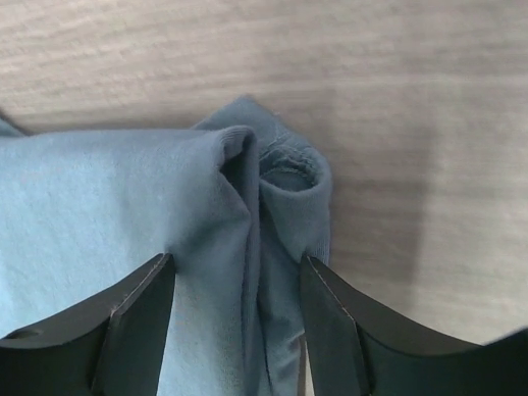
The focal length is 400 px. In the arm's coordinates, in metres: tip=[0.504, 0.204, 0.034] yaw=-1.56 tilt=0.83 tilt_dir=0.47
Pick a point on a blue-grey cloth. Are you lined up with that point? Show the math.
Blue-grey cloth: pixel (31, 224)
Where the gripper would land if lowered vertically: (234, 266)
Gap right in the picture ≈ -0.113 m
Gap up in the picture ≈ 0.007 m
Picture right, in the arm's axes = (cos(yaw), sin(yaw)) = (cos(-1.56), sin(-1.56)) = (0.011, -1.000)
Picture up, in the arm's axes = (-sin(yaw), cos(yaw)) = (1.000, 0.011)
Move = gap right · picture right + gap up · picture up = -0.113 · (0.011, -1.000) + 0.007 · (1.000, 0.011) = (0.006, 0.113) m
New position = tip + move = (0.504, 0.204) + (0.006, 0.113) = (0.510, 0.317) m
Distance to move = √(0.006² + 0.113²) = 0.113 m
Lined up (within 0.02 m)? 0.113 ≥ 0.02, so no
